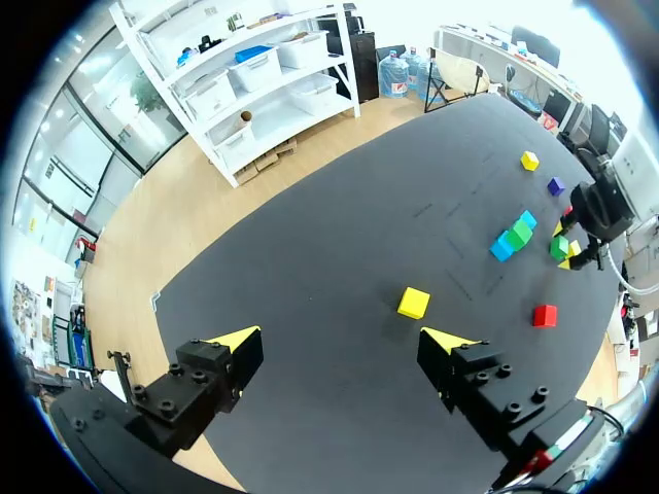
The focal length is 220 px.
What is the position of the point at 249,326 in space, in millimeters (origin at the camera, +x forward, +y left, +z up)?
(288, 132, -111)

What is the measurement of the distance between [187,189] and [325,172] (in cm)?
181.5

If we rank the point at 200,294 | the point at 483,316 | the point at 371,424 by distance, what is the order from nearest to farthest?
the point at 371,424
the point at 483,316
the point at 200,294

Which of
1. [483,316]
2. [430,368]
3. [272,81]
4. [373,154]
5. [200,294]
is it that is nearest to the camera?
[430,368]

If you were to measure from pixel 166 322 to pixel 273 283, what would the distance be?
25.7 cm

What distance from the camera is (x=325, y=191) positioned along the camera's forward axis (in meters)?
0.358

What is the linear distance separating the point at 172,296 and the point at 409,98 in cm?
221.2

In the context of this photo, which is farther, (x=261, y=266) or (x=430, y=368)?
(x=261, y=266)

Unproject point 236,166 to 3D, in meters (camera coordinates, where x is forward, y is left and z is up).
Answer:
(1.288, 0.707, 0.586)

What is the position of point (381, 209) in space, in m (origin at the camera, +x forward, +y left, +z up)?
(0.331, -0.066, 0.066)

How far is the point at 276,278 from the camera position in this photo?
1.022 feet

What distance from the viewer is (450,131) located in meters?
0.385

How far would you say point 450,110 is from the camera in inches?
16.44

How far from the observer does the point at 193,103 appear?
762mm

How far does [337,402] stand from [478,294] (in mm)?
243

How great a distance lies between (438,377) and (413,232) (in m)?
0.255

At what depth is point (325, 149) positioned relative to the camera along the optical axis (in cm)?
143.0

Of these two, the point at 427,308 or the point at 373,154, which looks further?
the point at 373,154

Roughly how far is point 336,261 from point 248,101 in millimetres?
1211

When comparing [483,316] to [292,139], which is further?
[292,139]

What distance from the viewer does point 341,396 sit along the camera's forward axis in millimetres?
236

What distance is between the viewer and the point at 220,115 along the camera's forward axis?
924 mm

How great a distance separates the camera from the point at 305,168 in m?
1.390
